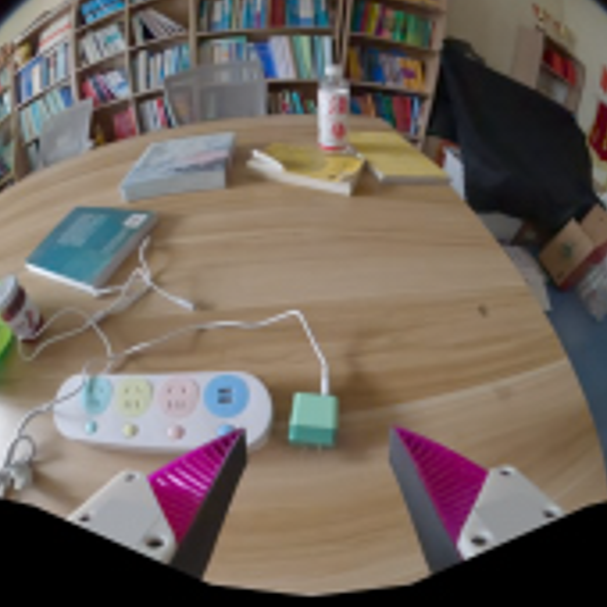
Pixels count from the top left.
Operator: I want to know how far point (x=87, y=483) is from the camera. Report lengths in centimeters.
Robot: 21.2
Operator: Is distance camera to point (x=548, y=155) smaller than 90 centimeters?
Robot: No.
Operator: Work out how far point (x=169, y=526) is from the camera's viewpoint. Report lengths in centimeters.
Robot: 6.8
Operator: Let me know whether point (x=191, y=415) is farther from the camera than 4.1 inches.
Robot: Yes.
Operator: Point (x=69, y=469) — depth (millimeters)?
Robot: 217
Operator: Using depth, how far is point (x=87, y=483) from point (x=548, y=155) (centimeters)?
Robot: 247.5
